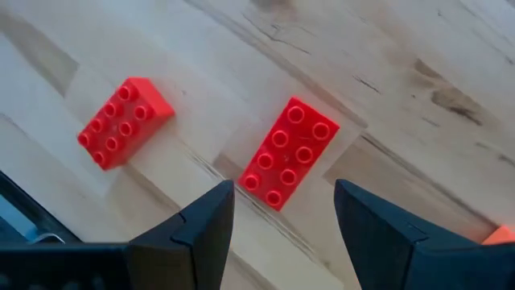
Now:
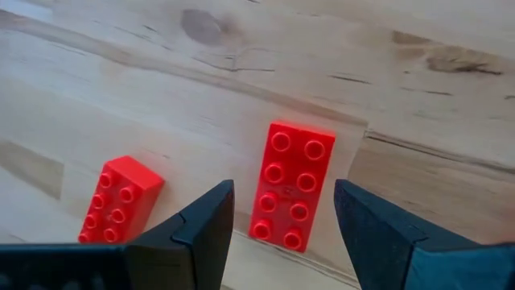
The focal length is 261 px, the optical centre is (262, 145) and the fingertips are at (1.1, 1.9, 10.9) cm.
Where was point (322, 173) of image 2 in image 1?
[319, 152]
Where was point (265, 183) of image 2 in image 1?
[268, 144]
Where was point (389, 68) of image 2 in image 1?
[402, 88]
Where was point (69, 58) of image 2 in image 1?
out of view
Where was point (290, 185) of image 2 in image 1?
[289, 153]
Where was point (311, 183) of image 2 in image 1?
[308, 157]
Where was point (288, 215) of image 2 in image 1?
[278, 176]
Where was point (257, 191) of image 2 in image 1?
[260, 148]
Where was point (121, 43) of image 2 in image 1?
out of view
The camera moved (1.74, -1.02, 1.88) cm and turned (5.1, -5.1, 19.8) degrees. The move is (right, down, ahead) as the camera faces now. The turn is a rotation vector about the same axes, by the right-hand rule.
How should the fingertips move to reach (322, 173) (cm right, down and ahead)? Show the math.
Same point in image 1: (319, 152)
Lens distortion: small
Corrected for the turn = (319, 152) rotated by (-5.1, 5.1, -19.8) degrees = (347, 151)
Parallax in x = 347 - 322 = 25 px
Pixels from centre = 347 - 262 = 85 px
Depth = (focal length * move right - pixels from centre * move ahead) / parallax = (261 * 1.74 - 85 * 1.88) / 25 = (454.14 - 159.8) / 25 = 294.34 / 25 = 11.8 cm
Right of the camera = (x - centre x) * depth / focal length = (322 - 262) * 11.8 / 261 = 2.7 cm
Down from the camera = (y - centre y) * depth / focal length = (173 - 145) * 11.8 / 261 = 1.3 cm
From the fingertips = (right, down, depth) - fingertips = (2.7, 1.3, 11.8) - (1.1, 1.9, 10.9) = (1.6, -0.6, 0.9) cm
Between the fingers? maybe
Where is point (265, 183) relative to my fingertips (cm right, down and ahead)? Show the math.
Same point in image 1: (268, 144)
Lens distortion: small
Corrected for the turn = (268, 144) rotated by (-5.1, 5.1, -19.8) degrees = (294, 161)
Parallax in x = 294 - 265 = 29 px
Pixels from centre = 294 - 262 = 32 px
Depth = (focal length * move right - pixels from centre * move ahead) / parallax = (261 * 1.74 - 32 * 1.88) / 29 = (454.14 - 60.16) / 29 = 393.98 / 29 = 13.6 cm
Right of the camera = (x - centre x) * depth / focal length = (265 - 262) * 13.6 / 261 = 0.2 cm
Down from the camera = (y - centre y) * depth / focal length = (183 - 145) * 13.6 / 261 = 2.0 cm
From the fingertips = (right, down, depth) - fingertips = (0.2, 2.0, 13.6) - (1.1, 1.9, 10.9) = (-0.9, 0.1, 2.7) cm
Between the fingers? no
